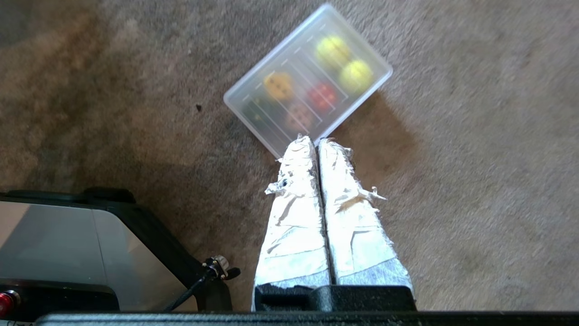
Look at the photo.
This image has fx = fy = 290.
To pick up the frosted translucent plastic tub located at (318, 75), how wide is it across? Maybe 18 centimetres.
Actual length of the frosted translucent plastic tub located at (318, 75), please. Approximately 26 centimetres.
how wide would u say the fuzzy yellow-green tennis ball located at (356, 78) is Maybe 6 centimetres.
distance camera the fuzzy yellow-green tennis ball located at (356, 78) Somewhere near 54 centimetres.
